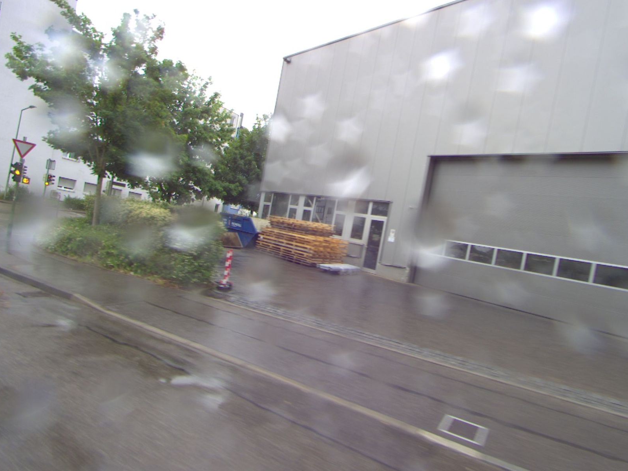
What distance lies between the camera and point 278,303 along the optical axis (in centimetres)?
818

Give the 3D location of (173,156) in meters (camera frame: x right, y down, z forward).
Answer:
(-7.95, -4.34, 22.15)

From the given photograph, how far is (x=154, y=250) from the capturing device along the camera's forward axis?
35.8ft

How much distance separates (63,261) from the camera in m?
10.5

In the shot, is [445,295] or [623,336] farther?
[445,295]

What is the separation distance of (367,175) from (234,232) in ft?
22.6

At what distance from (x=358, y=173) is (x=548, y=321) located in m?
9.86

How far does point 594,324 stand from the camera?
11.3 m

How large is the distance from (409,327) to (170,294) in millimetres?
4835

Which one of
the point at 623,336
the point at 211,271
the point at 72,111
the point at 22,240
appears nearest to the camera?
the point at 211,271

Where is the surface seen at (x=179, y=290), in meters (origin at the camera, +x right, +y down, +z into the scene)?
(-2.83, 1.13, 8.18)

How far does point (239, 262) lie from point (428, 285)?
7485mm

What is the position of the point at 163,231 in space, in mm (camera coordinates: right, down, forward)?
(-3818, -92, 9886)

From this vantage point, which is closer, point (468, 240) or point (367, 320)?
point (367, 320)

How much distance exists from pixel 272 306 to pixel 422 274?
9414mm

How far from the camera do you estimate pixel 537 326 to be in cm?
1010

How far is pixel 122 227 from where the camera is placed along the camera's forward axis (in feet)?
42.6

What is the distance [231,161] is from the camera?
27.9 metres

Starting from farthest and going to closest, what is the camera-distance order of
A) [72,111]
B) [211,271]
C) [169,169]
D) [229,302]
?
[169,169], [72,111], [211,271], [229,302]

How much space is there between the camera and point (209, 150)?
27303 mm

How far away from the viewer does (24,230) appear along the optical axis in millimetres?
19603

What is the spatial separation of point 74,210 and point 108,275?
120ft

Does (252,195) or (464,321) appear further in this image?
(252,195)
